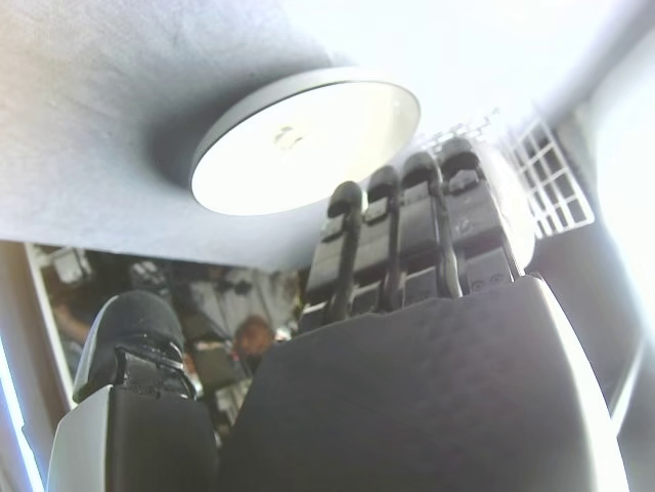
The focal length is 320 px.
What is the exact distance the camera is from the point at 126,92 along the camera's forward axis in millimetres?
170

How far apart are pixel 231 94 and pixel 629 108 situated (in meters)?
0.482

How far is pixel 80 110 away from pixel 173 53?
6.2 cm

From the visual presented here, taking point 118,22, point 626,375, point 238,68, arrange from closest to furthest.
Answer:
point 118,22 → point 238,68 → point 626,375

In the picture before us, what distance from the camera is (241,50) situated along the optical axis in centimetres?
17.4

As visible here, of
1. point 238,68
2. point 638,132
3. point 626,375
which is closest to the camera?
point 238,68

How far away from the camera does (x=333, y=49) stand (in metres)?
0.199

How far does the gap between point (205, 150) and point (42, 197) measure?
0.459ft

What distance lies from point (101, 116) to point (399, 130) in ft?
0.684

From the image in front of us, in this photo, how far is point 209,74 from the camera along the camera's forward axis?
0.593ft

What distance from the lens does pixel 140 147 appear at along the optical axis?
0.214 metres

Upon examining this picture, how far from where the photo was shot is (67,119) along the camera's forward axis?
0.169m

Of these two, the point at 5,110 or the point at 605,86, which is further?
the point at 605,86

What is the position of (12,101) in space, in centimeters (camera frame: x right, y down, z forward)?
(-16.3, -7.1, 14.6)

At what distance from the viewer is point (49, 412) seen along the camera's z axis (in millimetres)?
446

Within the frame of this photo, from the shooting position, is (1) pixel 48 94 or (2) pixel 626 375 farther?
(2) pixel 626 375

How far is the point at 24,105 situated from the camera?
0.493 ft

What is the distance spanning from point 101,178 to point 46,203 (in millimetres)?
46

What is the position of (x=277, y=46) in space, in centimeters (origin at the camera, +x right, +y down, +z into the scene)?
(-4.0, -11.6, 18.1)

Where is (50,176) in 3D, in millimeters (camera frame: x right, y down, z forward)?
(-198, -48, 205)

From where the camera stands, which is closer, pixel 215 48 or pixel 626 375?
pixel 215 48

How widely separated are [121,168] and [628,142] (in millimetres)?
587

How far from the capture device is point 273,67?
19.5cm
